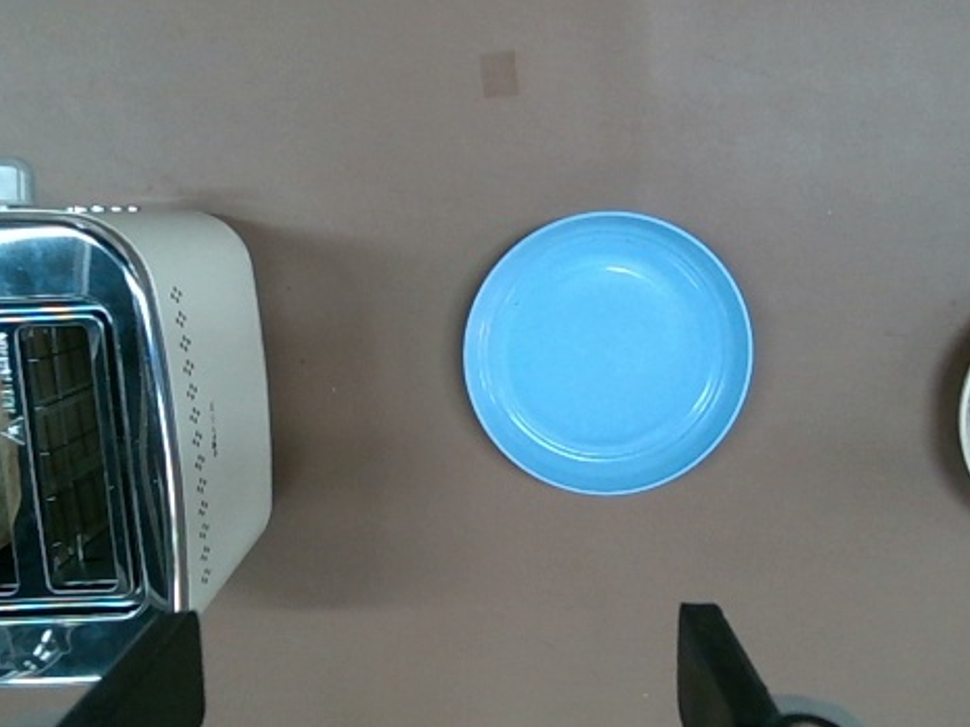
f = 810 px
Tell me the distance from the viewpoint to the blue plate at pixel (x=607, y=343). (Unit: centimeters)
57.0 cm
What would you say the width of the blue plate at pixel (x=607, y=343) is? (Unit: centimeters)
19.8 cm
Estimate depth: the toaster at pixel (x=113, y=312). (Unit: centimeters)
39.1 cm
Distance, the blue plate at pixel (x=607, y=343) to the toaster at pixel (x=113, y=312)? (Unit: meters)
0.321 m
